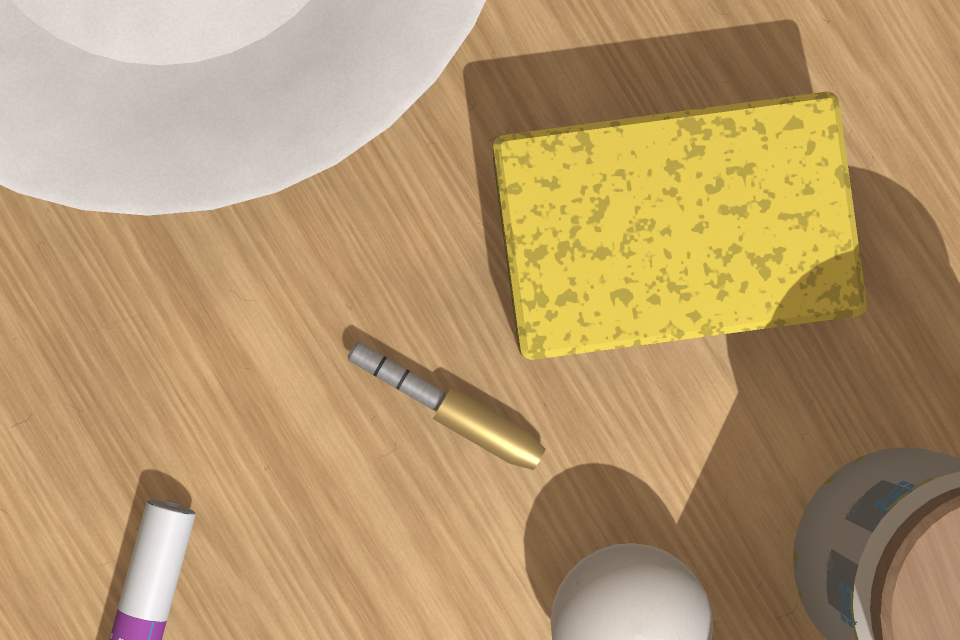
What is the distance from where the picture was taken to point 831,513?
47.1cm

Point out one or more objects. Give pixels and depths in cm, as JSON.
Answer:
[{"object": "battery", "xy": [153, 571], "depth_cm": 49.5}, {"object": "plug", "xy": [455, 410], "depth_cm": 49.9}]

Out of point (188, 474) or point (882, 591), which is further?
point (188, 474)

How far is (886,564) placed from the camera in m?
0.408

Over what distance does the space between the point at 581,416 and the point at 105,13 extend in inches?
7.06

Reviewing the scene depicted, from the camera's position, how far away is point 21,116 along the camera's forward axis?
1.626 ft

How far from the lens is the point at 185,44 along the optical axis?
507mm

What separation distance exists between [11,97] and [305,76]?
0.272 ft

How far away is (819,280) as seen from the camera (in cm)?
47.8

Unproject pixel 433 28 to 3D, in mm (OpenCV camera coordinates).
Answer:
(-13, -81, 490)

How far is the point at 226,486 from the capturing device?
20.07 inches

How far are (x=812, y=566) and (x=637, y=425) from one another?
67 millimetres

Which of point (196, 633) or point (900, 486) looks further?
point (196, 633)

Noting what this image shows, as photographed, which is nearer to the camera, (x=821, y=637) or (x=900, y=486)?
(x=900, y=486)

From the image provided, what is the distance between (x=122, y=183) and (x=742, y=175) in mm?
171

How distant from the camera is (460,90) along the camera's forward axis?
1.676 feet

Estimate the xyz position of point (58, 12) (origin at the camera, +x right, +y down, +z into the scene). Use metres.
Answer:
(-0.121, -0.088, 0.507)

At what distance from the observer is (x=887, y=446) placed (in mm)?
510
